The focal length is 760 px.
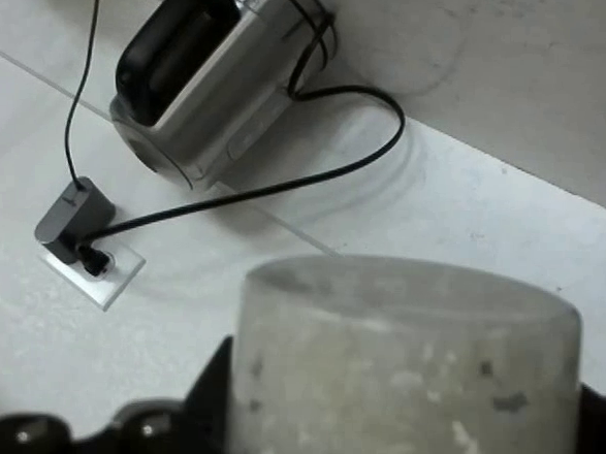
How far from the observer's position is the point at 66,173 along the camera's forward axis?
838mm

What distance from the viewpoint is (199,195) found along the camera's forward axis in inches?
30.73

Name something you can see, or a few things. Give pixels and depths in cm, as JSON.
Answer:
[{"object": "cup", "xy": [404, 416], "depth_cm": 11.7}]

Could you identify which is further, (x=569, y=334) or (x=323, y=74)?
(x=323, y=74)

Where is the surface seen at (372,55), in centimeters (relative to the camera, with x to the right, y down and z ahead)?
(6.0, -15.4, 70.7)

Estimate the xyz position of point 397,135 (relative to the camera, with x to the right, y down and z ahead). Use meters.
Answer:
(0.085, -0.082, 0.715)

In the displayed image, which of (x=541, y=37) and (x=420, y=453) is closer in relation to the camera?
(x=420, y=453)

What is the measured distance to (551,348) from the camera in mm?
127

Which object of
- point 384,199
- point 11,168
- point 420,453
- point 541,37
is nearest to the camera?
point 420,453

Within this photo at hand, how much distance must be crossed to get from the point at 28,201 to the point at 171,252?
199mm

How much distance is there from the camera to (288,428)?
122 mm

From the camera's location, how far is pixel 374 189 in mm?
729

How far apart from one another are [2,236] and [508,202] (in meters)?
0.53

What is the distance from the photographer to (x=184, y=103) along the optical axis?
637 mm

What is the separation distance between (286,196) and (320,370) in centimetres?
63.0

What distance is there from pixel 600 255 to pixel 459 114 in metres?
0.17

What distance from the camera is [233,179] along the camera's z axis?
30.27 inches

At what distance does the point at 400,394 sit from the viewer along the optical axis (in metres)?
0.12
